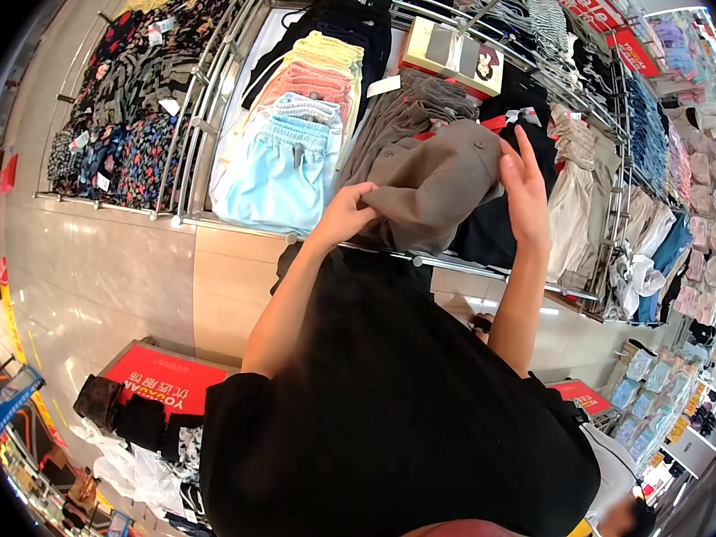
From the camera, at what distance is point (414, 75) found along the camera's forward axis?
1.750 feet

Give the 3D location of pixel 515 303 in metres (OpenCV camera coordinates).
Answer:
(0.227, 0.051, 0.349)

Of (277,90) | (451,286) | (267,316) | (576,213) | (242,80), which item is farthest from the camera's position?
(451,286)

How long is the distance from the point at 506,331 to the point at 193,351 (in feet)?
5.363

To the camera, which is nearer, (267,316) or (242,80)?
(267,316)

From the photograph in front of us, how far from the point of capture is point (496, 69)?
1.864 ft

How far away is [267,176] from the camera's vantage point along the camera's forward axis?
1.936 feet

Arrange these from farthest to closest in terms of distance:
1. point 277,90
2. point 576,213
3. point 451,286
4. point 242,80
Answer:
1. point 451,286
2. point 576,213
3. point 242,80
4. point 277,90

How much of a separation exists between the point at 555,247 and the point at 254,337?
3.113ft

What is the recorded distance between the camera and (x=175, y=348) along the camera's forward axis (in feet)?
4.393

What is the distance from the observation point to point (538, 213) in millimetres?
290

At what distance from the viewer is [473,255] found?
2.416 feet

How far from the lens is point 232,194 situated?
0.565m

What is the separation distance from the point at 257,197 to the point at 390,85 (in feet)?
1.379

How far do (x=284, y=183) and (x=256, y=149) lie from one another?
108 millimetres

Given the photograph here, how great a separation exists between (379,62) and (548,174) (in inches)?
21.79

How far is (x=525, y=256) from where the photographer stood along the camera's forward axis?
325 mm

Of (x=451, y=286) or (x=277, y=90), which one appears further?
(x=451, y=286)

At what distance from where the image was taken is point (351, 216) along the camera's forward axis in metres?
0.400

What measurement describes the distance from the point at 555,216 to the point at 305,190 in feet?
2.624

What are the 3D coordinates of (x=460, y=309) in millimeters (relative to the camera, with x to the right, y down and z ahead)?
(630, 253, 1603)

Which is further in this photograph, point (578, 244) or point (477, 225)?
point (578, 244)

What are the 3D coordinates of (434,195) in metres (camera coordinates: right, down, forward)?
(0.104, -0.101, 0.358)
